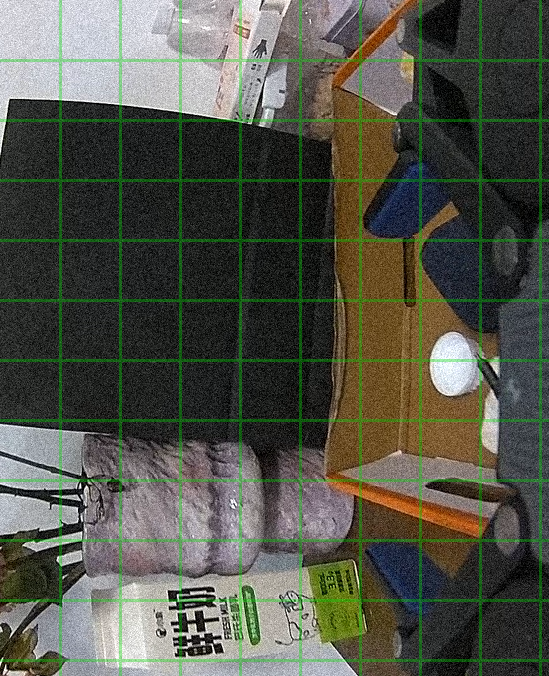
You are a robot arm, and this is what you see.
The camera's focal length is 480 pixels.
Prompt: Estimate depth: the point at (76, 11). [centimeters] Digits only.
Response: 40

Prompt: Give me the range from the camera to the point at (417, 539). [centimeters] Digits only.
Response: 32

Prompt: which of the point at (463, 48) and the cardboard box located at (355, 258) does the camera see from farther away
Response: cardboard box located at (355, 258)

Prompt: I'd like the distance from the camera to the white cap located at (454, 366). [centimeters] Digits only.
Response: 29

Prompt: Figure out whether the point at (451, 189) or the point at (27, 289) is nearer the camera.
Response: point at (451, 189)

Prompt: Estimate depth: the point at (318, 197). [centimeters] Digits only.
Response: 38

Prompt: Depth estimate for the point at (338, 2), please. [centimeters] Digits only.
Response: 38

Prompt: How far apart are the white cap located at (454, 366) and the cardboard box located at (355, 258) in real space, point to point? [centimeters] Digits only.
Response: 11

